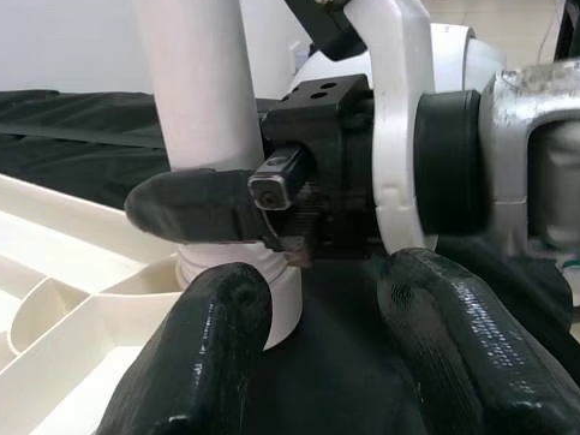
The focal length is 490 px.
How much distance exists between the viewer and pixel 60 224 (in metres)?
0.302

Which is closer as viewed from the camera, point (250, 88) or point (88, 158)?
point (250, 88)

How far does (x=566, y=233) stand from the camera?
0.125 metres

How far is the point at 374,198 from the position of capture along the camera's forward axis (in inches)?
5.49

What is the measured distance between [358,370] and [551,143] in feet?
0.410

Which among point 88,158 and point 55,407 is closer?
point 55,407

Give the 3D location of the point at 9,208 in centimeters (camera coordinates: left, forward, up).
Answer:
(19.1, 32.8, 0.6)

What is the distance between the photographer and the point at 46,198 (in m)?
0.299

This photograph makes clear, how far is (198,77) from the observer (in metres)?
0.156

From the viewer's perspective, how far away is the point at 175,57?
15.5 centimetres

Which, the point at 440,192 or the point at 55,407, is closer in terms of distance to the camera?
the point at 440,192

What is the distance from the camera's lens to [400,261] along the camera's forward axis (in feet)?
0.305

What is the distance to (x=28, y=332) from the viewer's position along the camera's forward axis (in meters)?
0.211

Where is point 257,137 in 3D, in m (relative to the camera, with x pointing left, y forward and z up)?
(0.012, 0.174, 0.029)

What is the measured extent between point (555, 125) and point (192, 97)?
0.105m

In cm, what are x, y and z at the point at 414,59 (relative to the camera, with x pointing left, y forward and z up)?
(-3.4, 13.5, 4.4)

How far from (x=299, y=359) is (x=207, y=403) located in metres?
0.159

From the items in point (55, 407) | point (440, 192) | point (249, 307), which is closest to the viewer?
point (249, 307)

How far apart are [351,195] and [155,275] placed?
12.1 centimetres

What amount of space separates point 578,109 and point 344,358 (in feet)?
0.451

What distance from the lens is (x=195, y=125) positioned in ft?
0.535

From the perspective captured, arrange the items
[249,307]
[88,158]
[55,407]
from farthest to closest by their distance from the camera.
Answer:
[88,158] > [55,407] > [249,307]

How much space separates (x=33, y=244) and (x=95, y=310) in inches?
4.81
